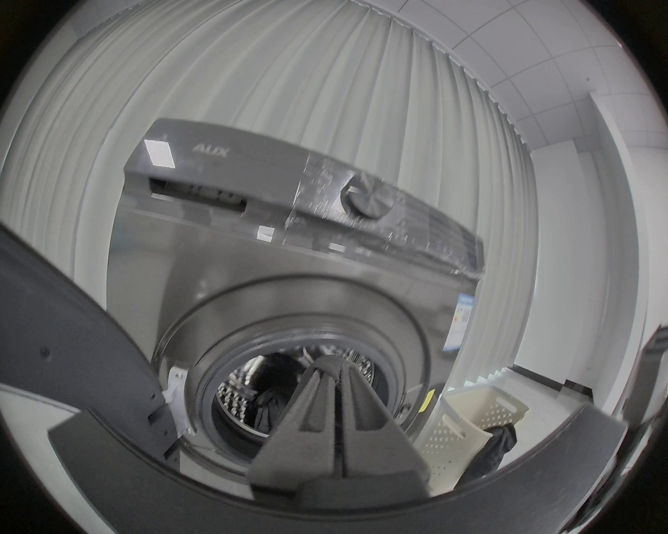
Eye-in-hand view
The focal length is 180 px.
Q1. At what distance from the camera does point <418, 360> appear? I need it in centimetres. Tell me briefly.
A1. Close to 27.5 cm.

Q2. At what distance from the camera does point <283, 186> appear? I need it in centimetres. Tell me briefly.
A2. Close to 17.5 cm.

Q3. At what distance from the camera does point <182, 284> appear? I need it in centimetres. Tell me briefly.
A3. Close to 15.8 cm.

